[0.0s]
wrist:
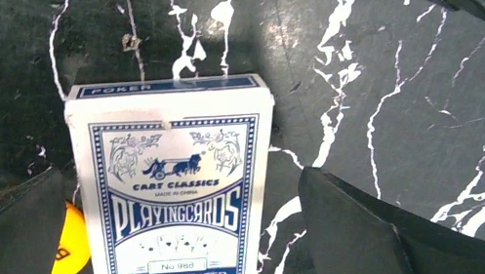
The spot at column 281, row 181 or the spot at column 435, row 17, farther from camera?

spot at column 281, row 181

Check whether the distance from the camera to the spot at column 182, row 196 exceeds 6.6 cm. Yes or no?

Yes.

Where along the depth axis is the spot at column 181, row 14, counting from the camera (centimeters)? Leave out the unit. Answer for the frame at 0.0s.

13.6

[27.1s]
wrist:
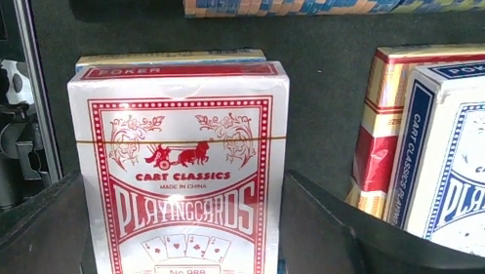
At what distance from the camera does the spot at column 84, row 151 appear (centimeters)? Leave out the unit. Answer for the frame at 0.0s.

13.2

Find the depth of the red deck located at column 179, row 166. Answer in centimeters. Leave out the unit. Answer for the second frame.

13.1

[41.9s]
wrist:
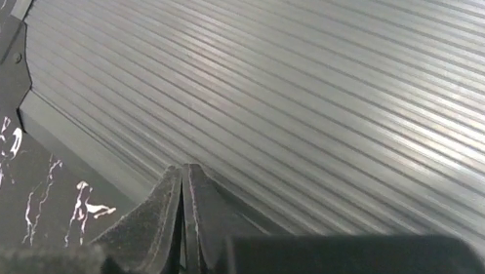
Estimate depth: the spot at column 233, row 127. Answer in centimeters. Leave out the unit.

15.5

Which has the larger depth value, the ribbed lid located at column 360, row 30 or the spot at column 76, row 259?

ribbed lid located at column 360, row 30

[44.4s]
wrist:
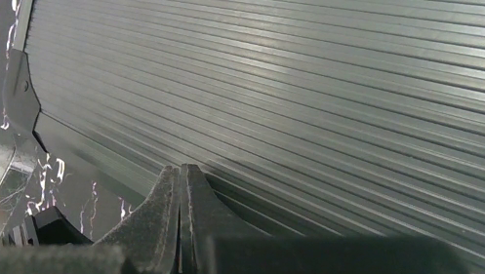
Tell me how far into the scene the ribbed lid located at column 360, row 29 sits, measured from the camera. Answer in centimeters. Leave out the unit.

11.2

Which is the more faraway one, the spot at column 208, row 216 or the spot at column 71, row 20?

spot at column 71, row 20

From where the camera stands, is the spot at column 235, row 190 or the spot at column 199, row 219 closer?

spot at column 199, row 219

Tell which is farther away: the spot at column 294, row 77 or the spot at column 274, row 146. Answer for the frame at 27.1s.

spot at column 294, row 77

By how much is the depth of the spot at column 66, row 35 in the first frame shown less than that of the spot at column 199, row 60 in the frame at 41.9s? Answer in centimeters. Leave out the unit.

3.5

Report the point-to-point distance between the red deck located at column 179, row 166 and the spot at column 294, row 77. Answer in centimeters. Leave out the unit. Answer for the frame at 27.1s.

5.6

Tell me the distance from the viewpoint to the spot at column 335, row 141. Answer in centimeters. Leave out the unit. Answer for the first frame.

17.6

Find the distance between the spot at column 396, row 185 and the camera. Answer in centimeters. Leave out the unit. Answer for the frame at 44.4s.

10.4

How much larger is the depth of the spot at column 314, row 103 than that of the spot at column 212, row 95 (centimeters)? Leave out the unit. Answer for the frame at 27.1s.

4.3

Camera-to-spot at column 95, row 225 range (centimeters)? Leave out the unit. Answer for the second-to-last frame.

27.4

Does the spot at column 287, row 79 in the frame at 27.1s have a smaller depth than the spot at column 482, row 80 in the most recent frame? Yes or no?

No.

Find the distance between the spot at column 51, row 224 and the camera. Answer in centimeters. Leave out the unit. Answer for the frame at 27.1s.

9.8

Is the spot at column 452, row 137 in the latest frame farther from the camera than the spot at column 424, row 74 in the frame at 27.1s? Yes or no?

No.

